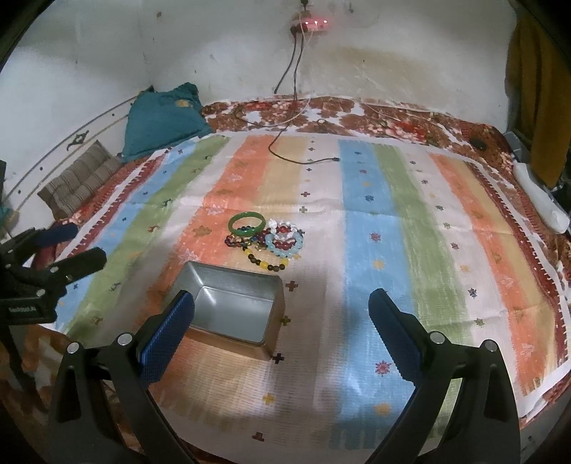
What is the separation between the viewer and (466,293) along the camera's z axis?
0.276m

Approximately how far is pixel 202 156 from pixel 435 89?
3.620 feet

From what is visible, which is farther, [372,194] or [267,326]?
[372,194]

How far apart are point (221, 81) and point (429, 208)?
1.118 metres

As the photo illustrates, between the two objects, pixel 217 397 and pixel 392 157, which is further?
pixel 392 157

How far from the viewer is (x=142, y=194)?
0.538 m

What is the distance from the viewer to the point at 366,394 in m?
0.200

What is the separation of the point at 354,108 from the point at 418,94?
365mm

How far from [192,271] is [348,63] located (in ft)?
3.428

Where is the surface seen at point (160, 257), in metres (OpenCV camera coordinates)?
(-0.237, 0.045, 0.369)

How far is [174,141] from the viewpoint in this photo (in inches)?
29.68

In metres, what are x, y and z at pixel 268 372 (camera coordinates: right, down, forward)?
(-0.021, 0.171, 0.232)

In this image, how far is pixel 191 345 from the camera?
10.14 inches

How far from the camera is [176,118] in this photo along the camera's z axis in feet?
2.567

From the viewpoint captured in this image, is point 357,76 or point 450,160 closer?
point 450,160

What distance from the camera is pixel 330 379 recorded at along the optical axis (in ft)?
0.719

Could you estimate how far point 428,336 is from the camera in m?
0.065
